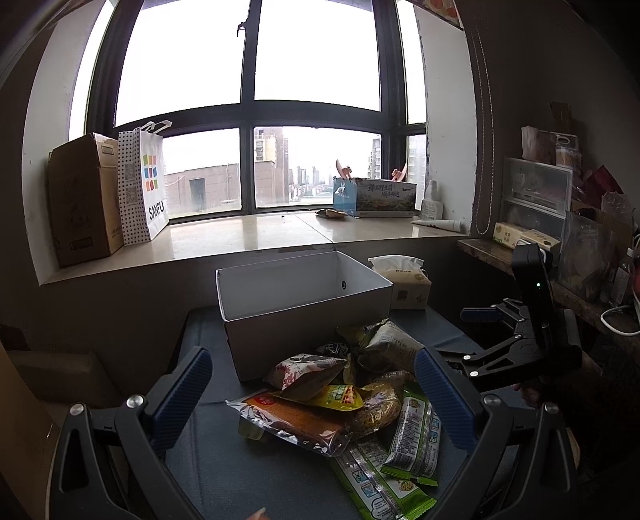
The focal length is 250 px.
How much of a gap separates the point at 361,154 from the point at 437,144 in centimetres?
41.8

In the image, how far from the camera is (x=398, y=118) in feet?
3.35

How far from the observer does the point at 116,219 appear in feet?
1.97

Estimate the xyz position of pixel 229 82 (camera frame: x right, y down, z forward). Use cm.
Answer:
(-38.8, -87.2, 79.4)

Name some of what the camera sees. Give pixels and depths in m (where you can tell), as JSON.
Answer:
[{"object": "SANFU bag", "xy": [148, 184], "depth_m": 0.697}, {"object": "cluttered shelf", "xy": [560, 224]}, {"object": "blue-grey cloth table", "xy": [248, 472], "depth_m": 0.217}, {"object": "cardboard box", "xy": [84, 200]}, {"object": "printed carton", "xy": [380, 196], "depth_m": 0.942}]

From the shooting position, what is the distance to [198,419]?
0.28 metres

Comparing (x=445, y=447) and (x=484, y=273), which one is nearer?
(x=445, y=447)

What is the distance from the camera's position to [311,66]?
850 mm

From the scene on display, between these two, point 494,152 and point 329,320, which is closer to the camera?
point 329,320

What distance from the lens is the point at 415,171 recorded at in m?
1.05

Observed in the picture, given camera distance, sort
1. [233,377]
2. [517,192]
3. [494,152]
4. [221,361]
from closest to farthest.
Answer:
1. [233,377]
2. [221,361]
3. [494,152]
4. [517,192]

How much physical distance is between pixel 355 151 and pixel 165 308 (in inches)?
42.90

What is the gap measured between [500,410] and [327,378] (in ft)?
0.71

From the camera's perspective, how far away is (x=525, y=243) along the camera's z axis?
52.9cm

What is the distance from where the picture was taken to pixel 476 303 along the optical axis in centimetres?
91.6

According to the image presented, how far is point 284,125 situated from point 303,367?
3.451ft

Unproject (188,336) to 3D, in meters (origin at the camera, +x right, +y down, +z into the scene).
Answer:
(-0.272, 0.126, 0.464)

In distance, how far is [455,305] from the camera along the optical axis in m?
0.87
